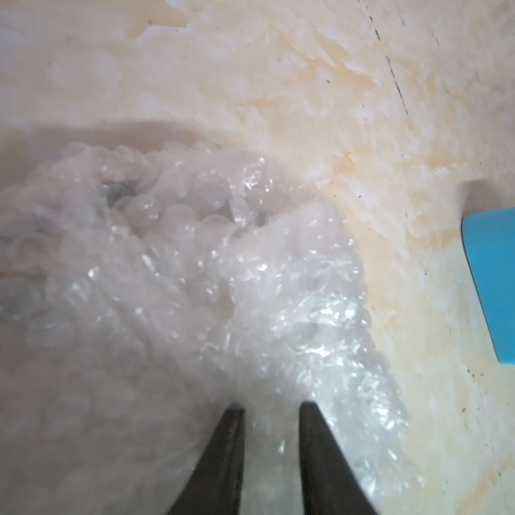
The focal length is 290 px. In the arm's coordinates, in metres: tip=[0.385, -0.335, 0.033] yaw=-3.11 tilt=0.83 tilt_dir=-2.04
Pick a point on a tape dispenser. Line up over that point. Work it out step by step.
Tape dispenser: pixel (512, 286)
Where the gripper would land: (265, 417)
Offset right in the image ≈ 0.182 m
Offset up in the image ≈ 0.051 m
Image right, in the arm's axes = (cos(yaw), sin(yaw)) = (cos(-3.11), sin(-3.11)) = (-1.000, -0.032)
Image up, in the arm's axes = (-sin(yaw), cos(yaw)) = (0.032, -1.000)
Move = offset right × image right + offset up × image up = 0.182 × (-1.000, -0.032) + 0.051 × (0.032, -1.000) = (-0.180, -0.057) m
New position = tip + move = (0.385, -0.335) + (-0.180, -0.057) = (0.205, -0.392) m
Length of the move = √((-0.180)² + (-0.057)²) = 0.189 m
Lined up before the move (within 0.02 m)? 0.189 ≥ 0.02, so no
